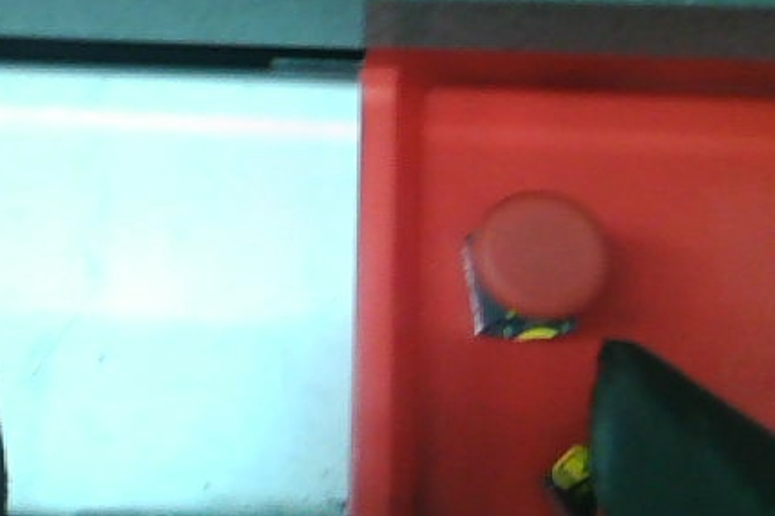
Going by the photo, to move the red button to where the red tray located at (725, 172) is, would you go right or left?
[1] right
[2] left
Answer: 1
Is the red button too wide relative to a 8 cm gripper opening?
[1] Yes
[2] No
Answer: 2
